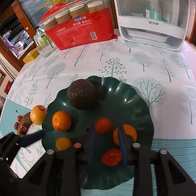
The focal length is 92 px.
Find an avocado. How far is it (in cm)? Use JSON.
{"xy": [82, 95], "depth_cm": 16.1}
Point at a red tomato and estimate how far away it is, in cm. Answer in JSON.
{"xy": [111, 156], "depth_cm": 13.0}
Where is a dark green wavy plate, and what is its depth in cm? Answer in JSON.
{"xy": [136, 102], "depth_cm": 17.1}
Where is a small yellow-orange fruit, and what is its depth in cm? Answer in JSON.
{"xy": [63, 143], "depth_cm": 15.1}
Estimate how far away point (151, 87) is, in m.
0.20
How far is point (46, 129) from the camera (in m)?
0.18
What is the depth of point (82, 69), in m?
0.27
